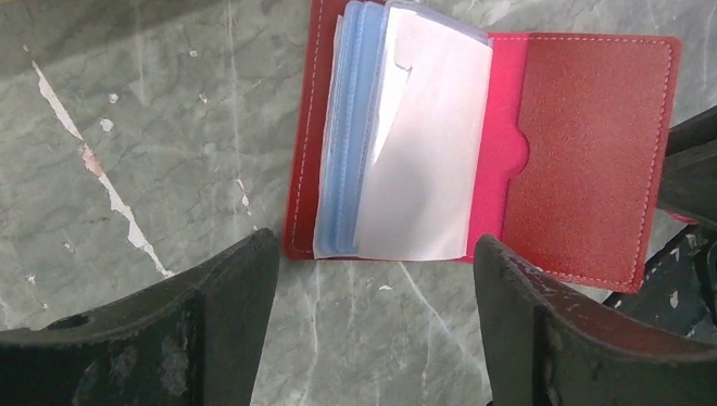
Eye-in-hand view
1. Which has the larger distance to the camera, pixel <321, 2> or pixel <523, 358>?
pixel <321, 2>
2. How far is pixel <296, 80> from where the picture was taken?
roughly 0.177 meters
3. What is the distance between the camera and pixel <199, 110>?
roughly 0.164 meters
4. Tell me how far into the scene pixel <481, 169> sits, measured from the camera.
roughly 0.201 meters
5. Can you tell how far pixel <644, 356> is from the camera?
roughly 0.047 meters
